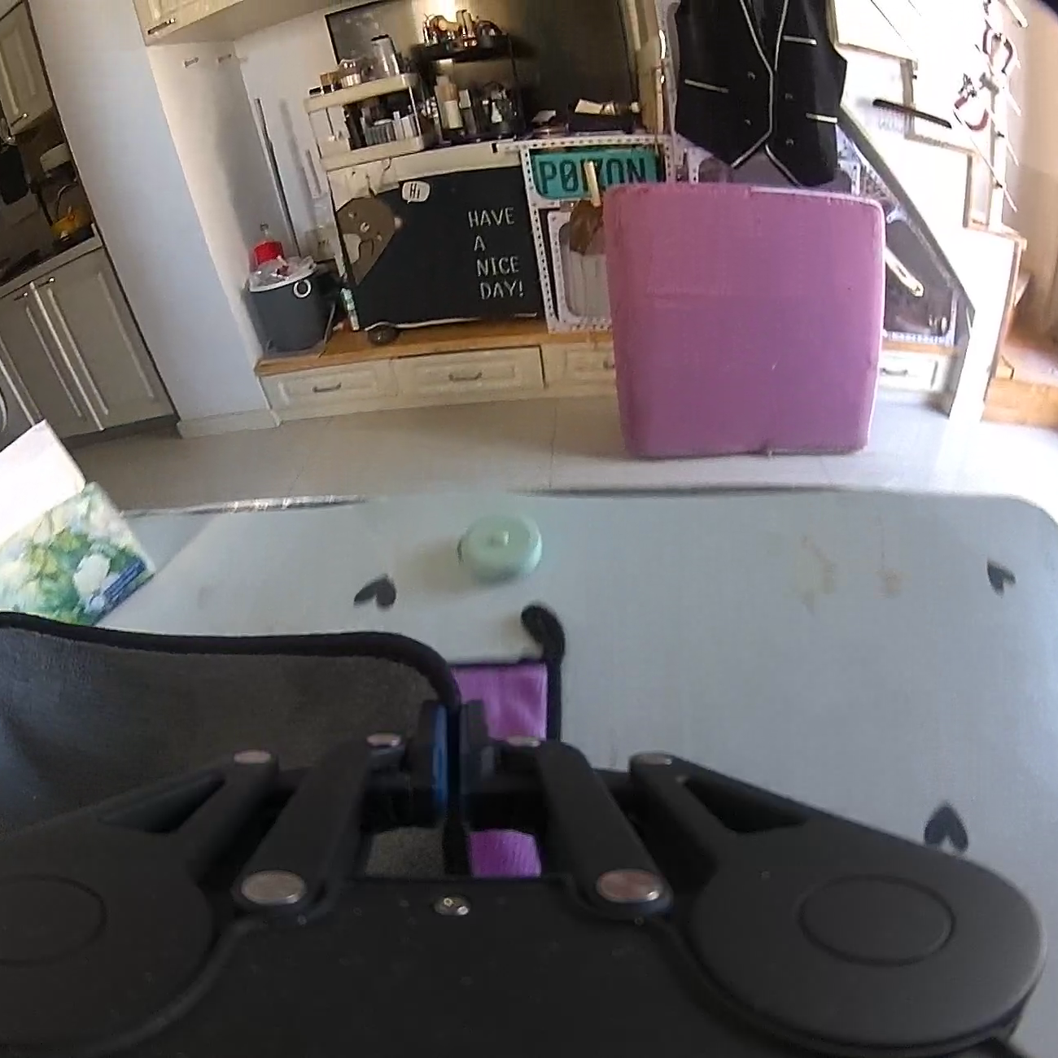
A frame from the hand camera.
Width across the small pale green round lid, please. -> 5 cm
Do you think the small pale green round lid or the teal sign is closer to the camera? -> the small pale green round lid
